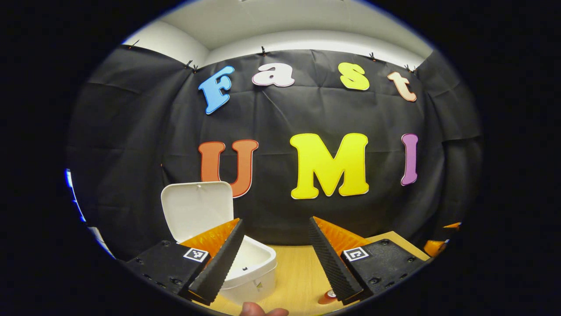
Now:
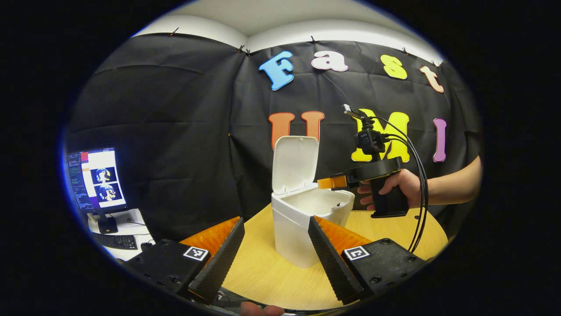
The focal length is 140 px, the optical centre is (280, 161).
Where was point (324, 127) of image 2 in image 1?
[258, 159]
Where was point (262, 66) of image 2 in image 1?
[202, 84]
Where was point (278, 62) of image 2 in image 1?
[217, 80]
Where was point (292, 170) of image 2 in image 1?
[192, 220]
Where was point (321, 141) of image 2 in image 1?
[254, 177]
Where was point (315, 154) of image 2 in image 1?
[228, 199]
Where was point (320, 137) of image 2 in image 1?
[252, 171]
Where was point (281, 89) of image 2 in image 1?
[215, 113]
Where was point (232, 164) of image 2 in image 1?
hidden
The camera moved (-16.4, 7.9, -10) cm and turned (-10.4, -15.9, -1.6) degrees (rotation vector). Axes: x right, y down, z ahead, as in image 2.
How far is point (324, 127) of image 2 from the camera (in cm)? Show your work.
Match in image 1: (258, 159)
Lens distortion: too large to triangulate
Depth ≈ 68.3 cm
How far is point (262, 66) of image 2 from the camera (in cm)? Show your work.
Match in image 1: (202, 84)
Lens distortion: too large to triangulate
Depth ≈ 76.3 cm
